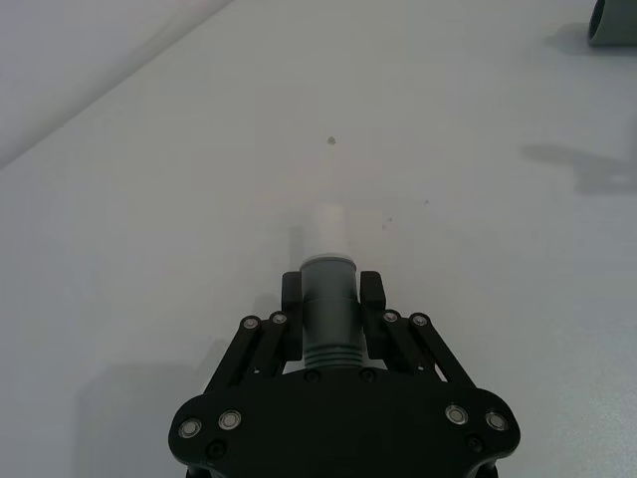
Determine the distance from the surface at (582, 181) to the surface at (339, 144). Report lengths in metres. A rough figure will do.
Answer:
~0.13 m
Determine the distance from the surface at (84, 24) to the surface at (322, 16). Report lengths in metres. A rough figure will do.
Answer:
~0.17 m
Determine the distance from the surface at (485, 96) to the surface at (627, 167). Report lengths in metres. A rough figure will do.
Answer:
~0.08 m
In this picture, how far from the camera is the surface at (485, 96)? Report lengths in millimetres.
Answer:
~229 mm
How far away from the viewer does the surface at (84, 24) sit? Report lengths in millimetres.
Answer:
~262 mm
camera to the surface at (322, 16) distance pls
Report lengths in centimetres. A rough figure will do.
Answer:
~29 cm
